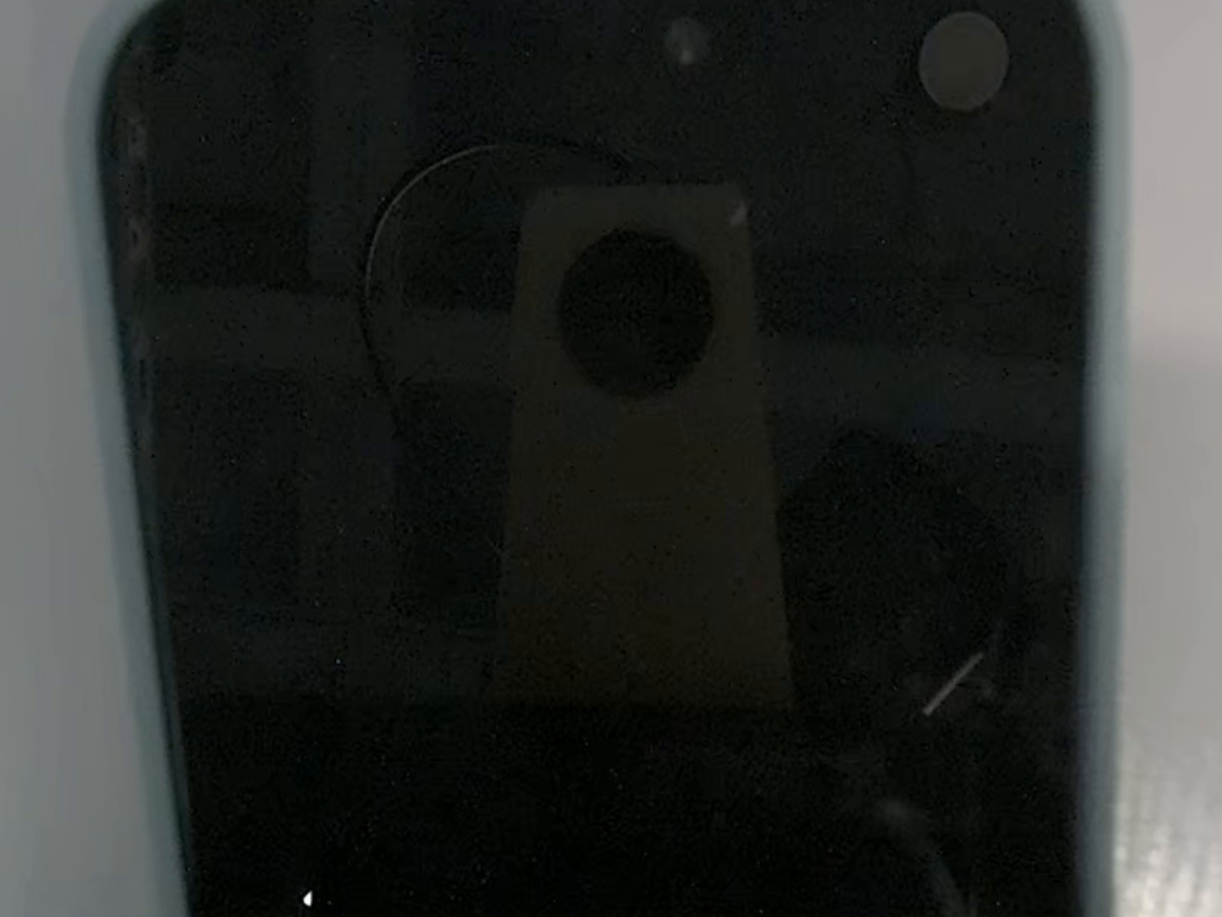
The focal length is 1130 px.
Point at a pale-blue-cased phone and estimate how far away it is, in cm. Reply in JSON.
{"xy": [613, 821], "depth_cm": 8.8}
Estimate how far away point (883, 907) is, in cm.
8.8
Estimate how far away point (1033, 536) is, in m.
0.083
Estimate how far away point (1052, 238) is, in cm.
7.9
